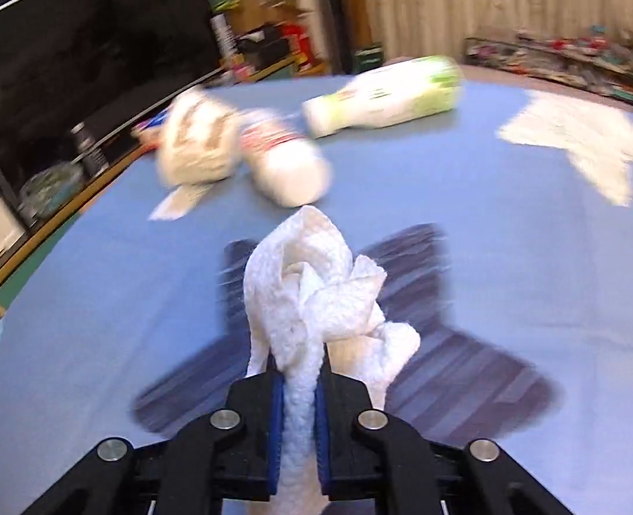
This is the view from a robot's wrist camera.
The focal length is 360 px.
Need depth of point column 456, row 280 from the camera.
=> 21.2 cm
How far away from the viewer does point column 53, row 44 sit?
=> 102.8 cm
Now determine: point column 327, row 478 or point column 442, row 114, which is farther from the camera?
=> Point column 442, row 114
